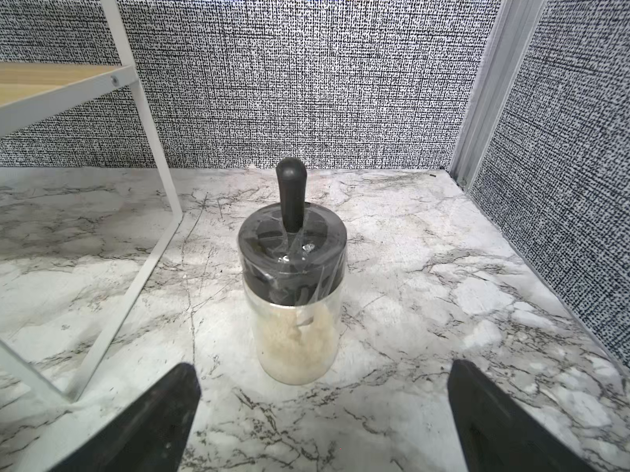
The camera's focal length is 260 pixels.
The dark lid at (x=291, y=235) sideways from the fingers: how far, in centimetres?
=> Left 1.8 cm.
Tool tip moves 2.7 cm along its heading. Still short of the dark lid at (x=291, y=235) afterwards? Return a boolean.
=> True
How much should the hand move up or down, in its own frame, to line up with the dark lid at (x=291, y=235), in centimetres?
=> Up 2.1 cm.
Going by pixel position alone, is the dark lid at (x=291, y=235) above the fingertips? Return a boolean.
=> True.
